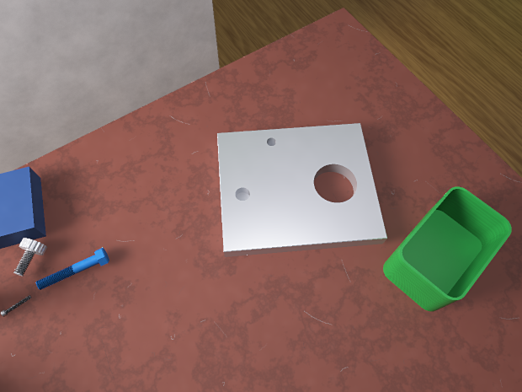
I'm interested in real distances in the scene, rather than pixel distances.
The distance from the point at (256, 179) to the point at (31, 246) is 7.4 inches.
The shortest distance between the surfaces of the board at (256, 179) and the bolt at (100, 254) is 3.7 inches.
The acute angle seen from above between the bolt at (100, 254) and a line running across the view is 27°.
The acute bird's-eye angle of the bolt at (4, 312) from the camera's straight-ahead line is 51°.
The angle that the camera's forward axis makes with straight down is 25°.
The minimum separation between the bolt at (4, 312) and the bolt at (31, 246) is 0.6 inches.
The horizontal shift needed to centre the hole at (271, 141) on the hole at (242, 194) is 2.3 inches.
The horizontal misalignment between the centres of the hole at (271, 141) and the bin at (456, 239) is 6.6 inches.
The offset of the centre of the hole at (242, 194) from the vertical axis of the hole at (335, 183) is 3.2 inches.
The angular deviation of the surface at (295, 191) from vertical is 90°.
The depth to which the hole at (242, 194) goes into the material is 0.4 inches.
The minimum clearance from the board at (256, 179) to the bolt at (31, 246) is 5.6 inches.
